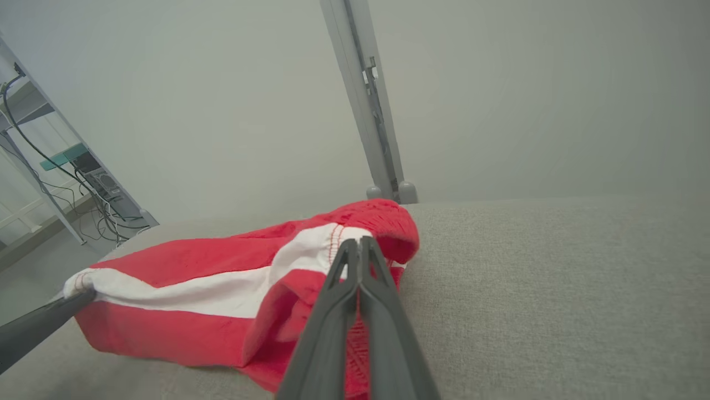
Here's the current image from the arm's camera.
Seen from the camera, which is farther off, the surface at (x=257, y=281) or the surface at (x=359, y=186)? The surface at (x=359, y=186)
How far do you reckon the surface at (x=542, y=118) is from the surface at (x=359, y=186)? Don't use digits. Fourteen inches
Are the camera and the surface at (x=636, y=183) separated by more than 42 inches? No
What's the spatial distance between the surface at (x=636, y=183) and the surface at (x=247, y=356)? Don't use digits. Twenty-five inches
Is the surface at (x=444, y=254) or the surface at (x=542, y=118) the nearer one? The surface at (x=444, y=254)
